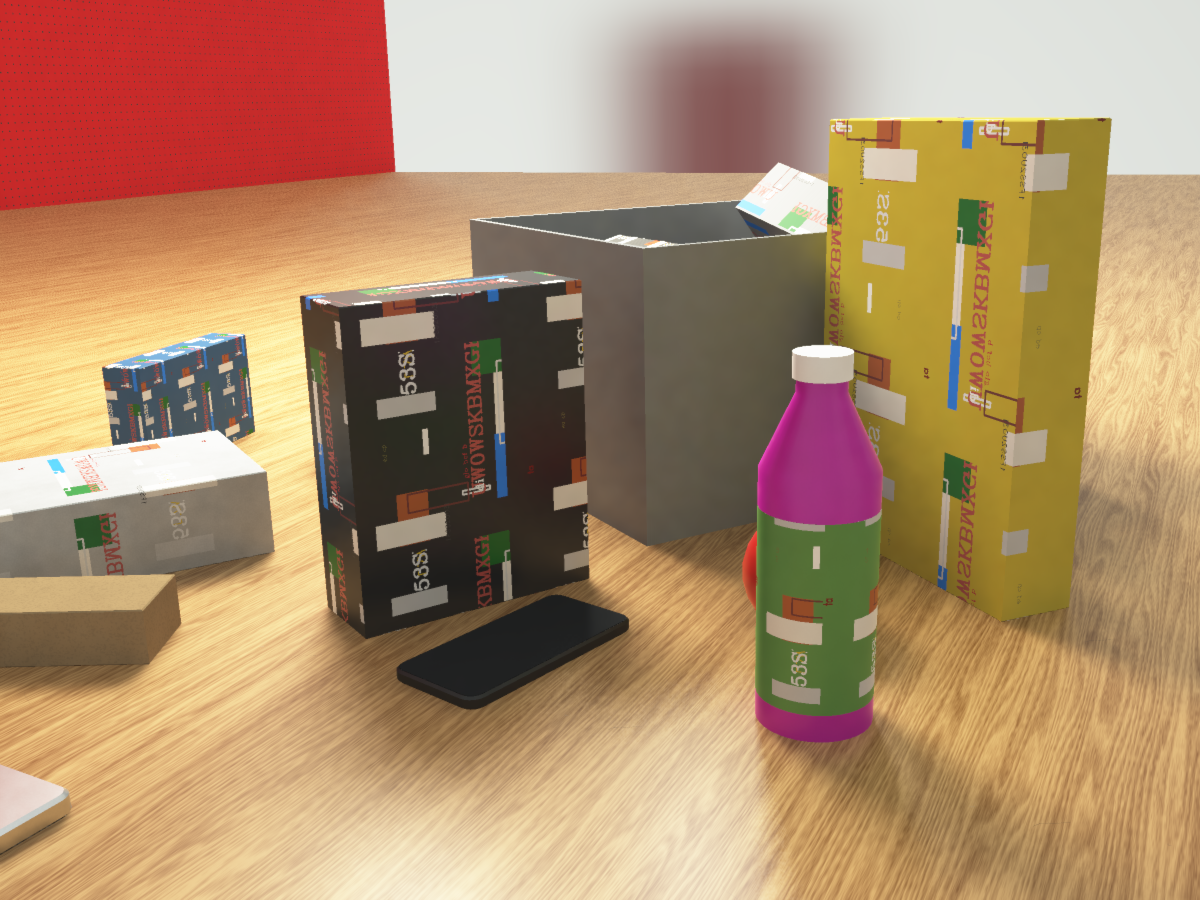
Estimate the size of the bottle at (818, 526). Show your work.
Real size ≈ 20.2 cm
Edge pixels: (813, 741), (823, 345)
Apparent size = √((823 - 813)² + (741 - 345)²) = 396 px
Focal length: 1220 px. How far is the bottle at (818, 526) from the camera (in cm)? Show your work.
Distance = focal length · real size / apparent size = 1220 · 20.2 / 396 = 62.2 cm
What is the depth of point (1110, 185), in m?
4.29
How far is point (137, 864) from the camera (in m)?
0.54
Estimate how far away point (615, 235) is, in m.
1.17
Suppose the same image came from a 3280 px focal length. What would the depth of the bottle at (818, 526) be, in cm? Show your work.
Distance = focal length · real size / apparent size = 3280 · 20.2 / 396 = 167.3 cm
